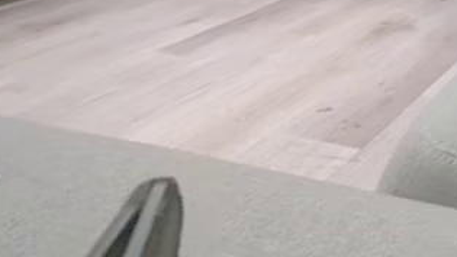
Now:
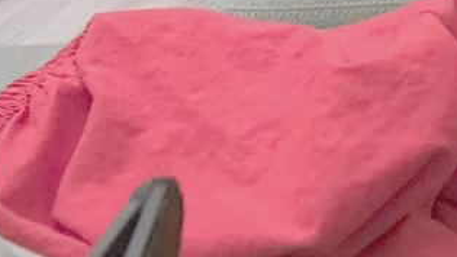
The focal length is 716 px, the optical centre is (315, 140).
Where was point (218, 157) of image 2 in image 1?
out of view
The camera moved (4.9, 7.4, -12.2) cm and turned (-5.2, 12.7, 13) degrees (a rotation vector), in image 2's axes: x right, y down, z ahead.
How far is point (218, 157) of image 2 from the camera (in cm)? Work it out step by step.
Match in image 1: out of view, so can't triangulate
Depth by eye ~ 23.4 cm
